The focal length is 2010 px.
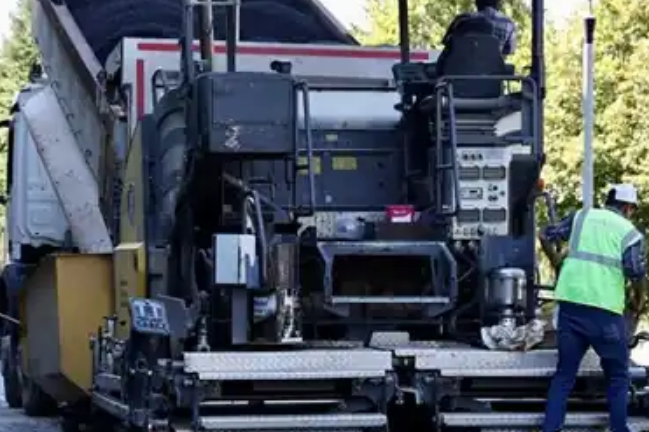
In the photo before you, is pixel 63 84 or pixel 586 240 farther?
pixel 63 84

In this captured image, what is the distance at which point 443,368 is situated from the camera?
10.4 m

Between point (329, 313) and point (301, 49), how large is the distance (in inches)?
78.9

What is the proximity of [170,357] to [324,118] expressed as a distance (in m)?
1.74

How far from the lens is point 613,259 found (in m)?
10.6

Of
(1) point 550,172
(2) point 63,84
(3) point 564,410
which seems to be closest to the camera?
(3) point 564,410

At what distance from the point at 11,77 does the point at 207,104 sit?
144ft

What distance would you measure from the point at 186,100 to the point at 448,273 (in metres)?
1.72

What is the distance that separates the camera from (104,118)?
13.2m

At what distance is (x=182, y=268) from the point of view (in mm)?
11198

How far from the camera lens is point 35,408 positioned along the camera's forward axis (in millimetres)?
16473

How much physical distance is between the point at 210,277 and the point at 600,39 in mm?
28915

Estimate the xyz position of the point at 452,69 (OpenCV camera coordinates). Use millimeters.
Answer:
(707, -812, 11172)

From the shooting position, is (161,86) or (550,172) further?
(550,172)

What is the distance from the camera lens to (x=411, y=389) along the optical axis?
411 inches

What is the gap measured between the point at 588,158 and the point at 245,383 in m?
17.1

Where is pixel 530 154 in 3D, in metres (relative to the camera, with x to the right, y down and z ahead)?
(1.14, -0.34, 11.09)

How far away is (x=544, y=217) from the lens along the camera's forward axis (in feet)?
37.9

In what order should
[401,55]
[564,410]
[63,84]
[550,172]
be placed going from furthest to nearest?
[550,172] → [63,84] → [401,55] → [564,410]

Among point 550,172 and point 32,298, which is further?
point 550,172

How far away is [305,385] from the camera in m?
10.4

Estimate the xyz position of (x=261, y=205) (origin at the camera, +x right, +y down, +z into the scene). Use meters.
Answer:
(-0.33, -0.06, 10.73)

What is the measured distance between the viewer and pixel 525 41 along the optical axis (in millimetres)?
12747
